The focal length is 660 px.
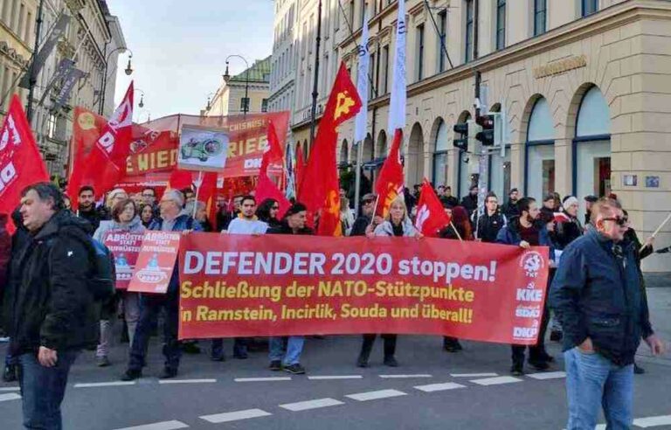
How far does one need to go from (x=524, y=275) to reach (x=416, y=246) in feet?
4.41

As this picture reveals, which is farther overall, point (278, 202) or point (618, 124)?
point (618, 124)

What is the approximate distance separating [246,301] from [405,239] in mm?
2062

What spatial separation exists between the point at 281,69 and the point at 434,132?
37754 mm

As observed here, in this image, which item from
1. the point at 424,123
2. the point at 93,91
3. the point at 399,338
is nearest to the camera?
the point at 399,338

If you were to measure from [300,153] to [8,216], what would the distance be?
32.0 feet

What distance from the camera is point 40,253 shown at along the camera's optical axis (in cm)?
388

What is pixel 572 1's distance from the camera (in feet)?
61.0

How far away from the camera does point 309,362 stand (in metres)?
8.00

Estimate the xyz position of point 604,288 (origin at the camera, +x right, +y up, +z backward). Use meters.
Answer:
(1.68, -0.46, -4.11)

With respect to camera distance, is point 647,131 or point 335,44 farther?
point 335,44

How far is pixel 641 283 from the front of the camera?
14.5ft

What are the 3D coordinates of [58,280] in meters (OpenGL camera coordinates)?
(-1.60, -0.38, -3.80)

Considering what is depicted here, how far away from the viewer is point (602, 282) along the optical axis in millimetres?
4121

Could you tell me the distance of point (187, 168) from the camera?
9.90 metres

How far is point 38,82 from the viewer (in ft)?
148

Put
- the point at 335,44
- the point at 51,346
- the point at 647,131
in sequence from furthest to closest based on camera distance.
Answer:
the point at 335,44 > the point at 647,131 > the point at 51,346

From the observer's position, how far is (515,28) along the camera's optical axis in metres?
21.5

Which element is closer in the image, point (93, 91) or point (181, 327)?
point (181, 327)

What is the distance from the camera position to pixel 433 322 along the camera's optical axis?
26.5 ft

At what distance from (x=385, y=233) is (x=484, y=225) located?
3.39m

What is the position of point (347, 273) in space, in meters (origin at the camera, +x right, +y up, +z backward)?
(0.14, -0.71, -7.95)

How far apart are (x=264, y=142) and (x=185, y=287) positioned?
538cm
